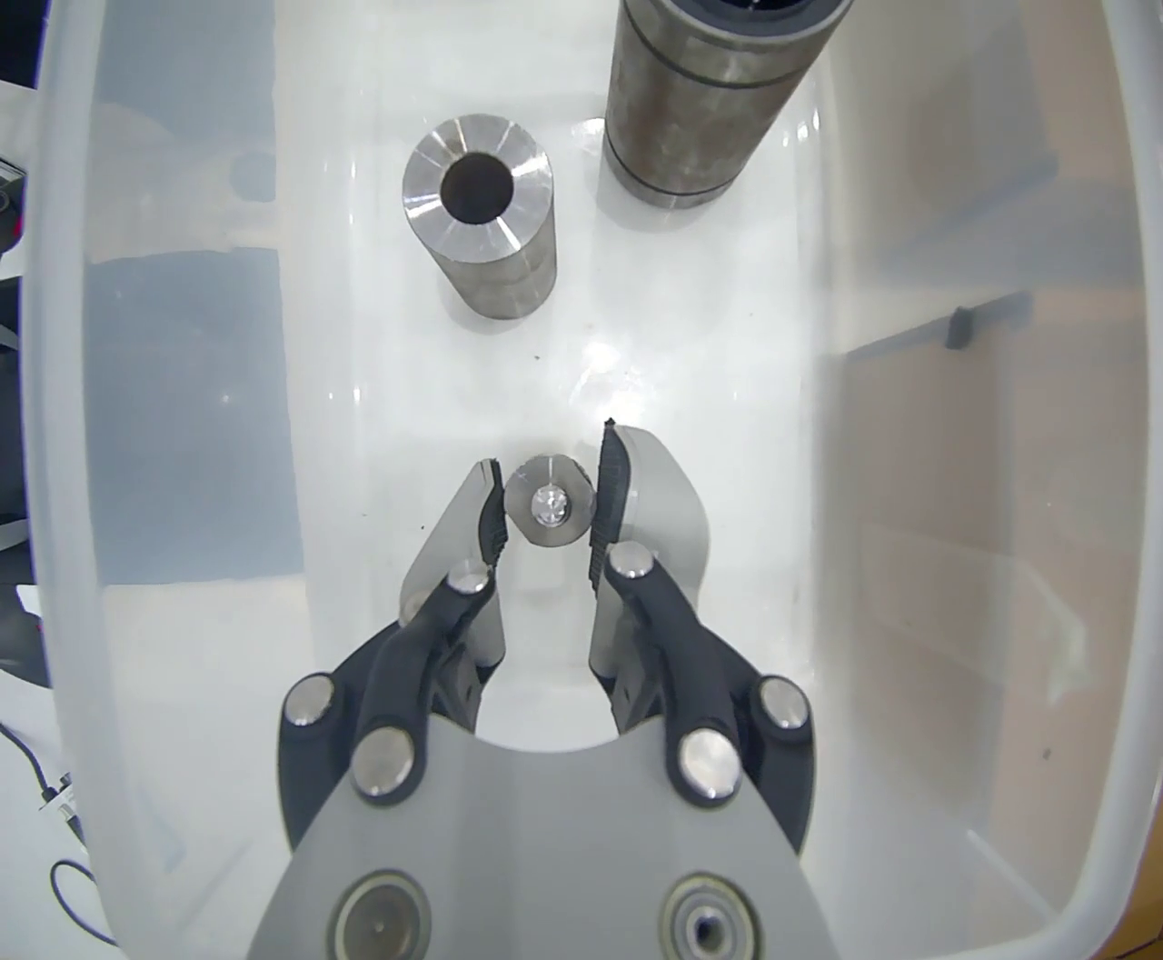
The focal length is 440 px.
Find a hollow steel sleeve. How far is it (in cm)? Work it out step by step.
Pixel: (479, 219)
Edges: (408, 220), (553, 214)
Size in the image = sqrt((553 - 408)^2 + (220 - 214)^2) = 145 px
Actual size: about 3.6 cm
Depth = focal length * actual size / size in the image = 440 * 3.6 / 145 = 10.9 cm
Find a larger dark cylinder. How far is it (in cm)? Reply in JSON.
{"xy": [700, 100], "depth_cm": 10.0}
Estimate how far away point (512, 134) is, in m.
0.103
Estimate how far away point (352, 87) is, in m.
0.151
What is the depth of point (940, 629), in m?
0.112
